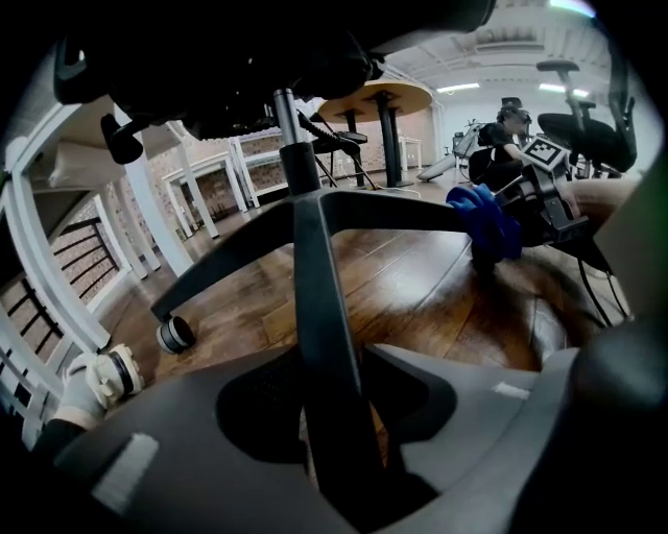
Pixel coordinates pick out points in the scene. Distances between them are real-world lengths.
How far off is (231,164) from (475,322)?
7.600 feet

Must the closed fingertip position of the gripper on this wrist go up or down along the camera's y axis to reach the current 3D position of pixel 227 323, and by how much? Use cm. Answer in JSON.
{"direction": "down", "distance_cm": 5.8}

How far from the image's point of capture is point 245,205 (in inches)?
76.41

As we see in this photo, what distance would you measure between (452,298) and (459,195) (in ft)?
0.63

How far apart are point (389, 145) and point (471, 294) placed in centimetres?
128.3

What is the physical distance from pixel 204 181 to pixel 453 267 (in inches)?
111.06

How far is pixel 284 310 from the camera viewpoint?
262 mm

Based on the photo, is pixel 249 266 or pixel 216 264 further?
pixel 249 266

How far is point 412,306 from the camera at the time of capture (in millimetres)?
217

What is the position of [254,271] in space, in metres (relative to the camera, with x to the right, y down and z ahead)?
(-0.217, 0.017, 0.399)

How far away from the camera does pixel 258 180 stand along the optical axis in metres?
2.17

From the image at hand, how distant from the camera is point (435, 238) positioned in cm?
36.6

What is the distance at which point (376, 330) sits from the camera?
19.9 centimetres

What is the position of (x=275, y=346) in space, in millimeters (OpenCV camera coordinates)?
(-85, 118, 204)

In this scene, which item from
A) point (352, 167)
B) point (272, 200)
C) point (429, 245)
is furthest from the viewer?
point (352, 167)

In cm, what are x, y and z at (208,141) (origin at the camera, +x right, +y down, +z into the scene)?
(-179.1, -177.1, 151.5)

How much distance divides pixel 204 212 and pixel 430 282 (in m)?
1.25

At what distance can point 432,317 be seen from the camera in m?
0.19

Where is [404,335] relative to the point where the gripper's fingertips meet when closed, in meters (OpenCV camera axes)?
(0.083, 0.037, 0.073)

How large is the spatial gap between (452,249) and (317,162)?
858mm

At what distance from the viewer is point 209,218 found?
0.88 meters

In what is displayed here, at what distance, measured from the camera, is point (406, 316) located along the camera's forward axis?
0.674 ft

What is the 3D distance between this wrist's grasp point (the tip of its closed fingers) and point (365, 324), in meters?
0.11

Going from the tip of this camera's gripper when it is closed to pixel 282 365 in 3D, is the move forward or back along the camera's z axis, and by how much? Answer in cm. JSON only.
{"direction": "back", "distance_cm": 2.9}

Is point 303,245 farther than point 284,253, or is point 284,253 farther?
point 284,253

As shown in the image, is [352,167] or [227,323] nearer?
[227,323]

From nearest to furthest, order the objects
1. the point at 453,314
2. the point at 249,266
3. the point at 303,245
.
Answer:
the point at 303,245, the point at 453,314, the point at 249,266
